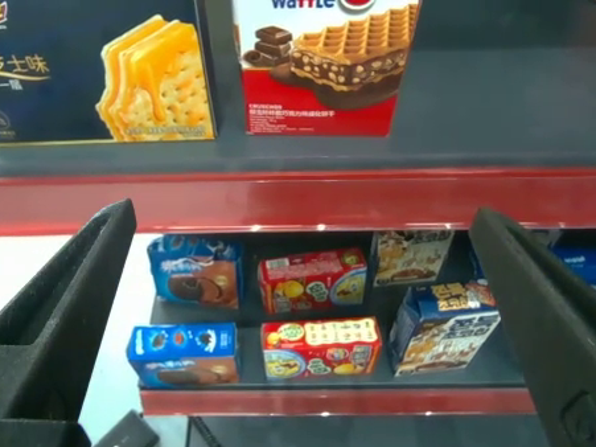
> Tell me how far into the scene the orange box near (311, 348) sits, measured from the camera.
52.1 centimetres
> Tell me how long the orange box near (311, 348) is, end to end.
14.2 centimetres
